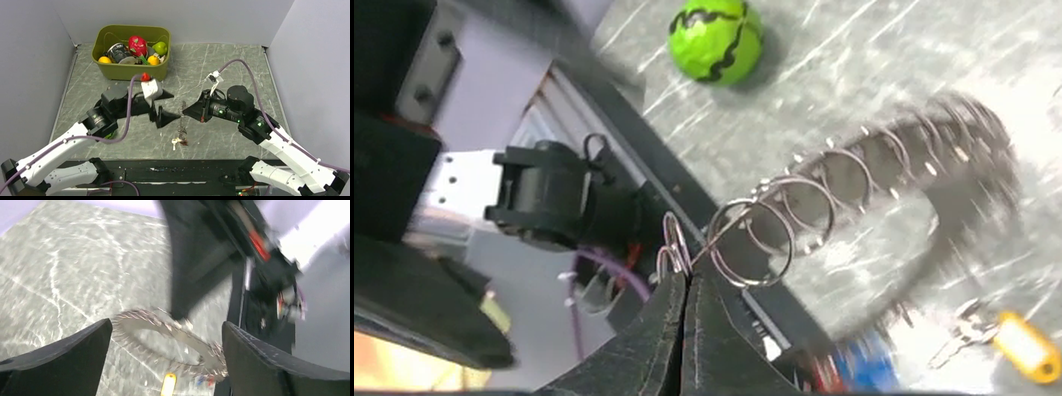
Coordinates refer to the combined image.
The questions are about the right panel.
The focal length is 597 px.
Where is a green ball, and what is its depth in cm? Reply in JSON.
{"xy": [717, 36], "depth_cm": 48.6}
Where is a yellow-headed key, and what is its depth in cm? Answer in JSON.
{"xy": [1016, 347], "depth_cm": 34.3}
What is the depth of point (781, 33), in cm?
53.1
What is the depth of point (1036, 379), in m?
0.334
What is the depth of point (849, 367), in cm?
41.6
